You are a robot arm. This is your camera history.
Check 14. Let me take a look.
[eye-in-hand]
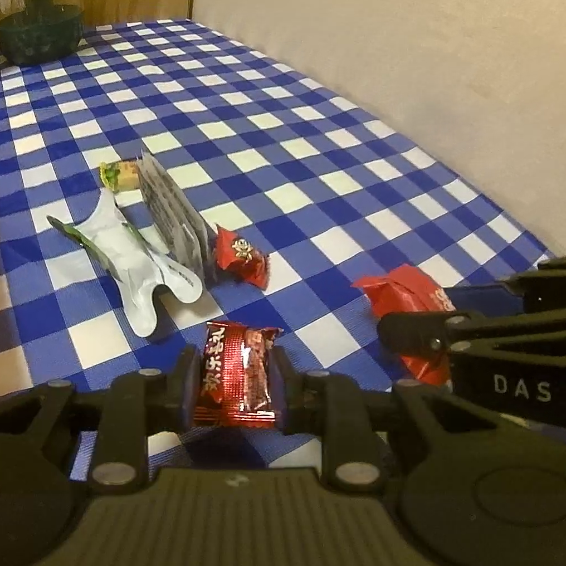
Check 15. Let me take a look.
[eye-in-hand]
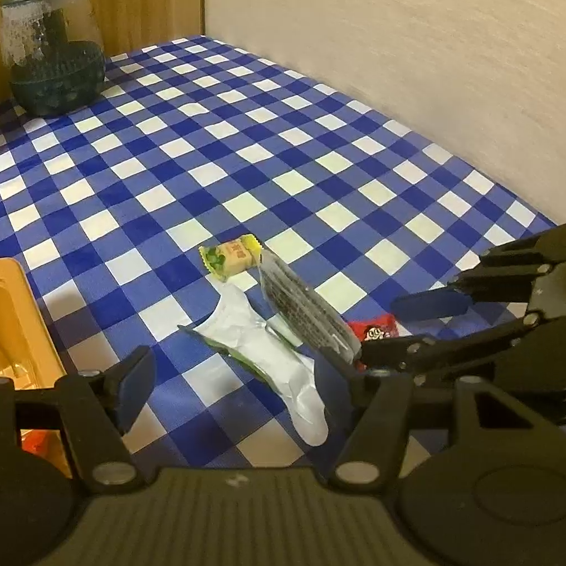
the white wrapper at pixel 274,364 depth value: 9.0 inches.
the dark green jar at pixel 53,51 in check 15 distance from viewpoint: 15.6 inches.
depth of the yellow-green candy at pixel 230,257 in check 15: 11.7 inches.
